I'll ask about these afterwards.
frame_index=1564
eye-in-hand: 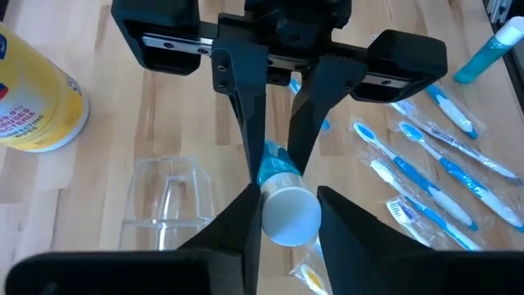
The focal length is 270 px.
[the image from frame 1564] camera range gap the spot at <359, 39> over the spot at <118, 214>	7.2 cm
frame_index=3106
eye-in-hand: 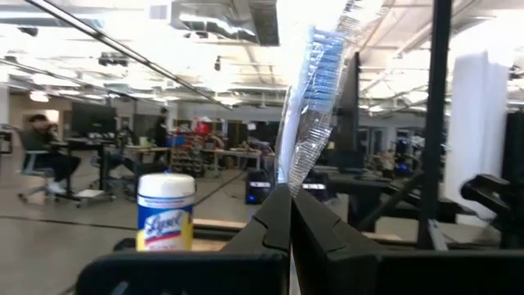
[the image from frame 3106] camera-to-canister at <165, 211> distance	51.0 cm
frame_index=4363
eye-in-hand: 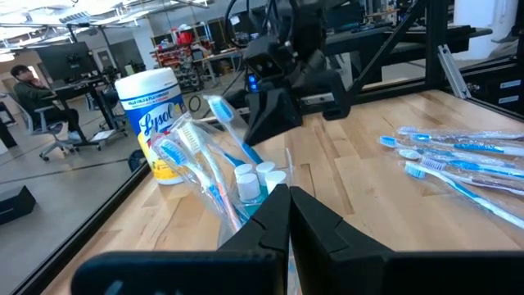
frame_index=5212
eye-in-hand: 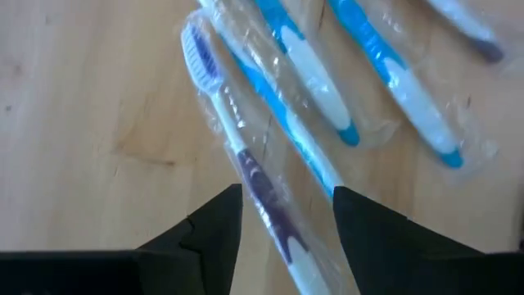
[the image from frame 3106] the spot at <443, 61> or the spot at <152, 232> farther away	the spot at <443, 61>
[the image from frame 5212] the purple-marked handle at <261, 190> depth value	13.1 cm
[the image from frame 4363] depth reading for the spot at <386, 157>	46.9 cm
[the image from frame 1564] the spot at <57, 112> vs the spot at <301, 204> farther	the spot at <57, 112>
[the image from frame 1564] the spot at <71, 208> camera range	31.0 cm
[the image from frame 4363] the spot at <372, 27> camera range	104.9 cm
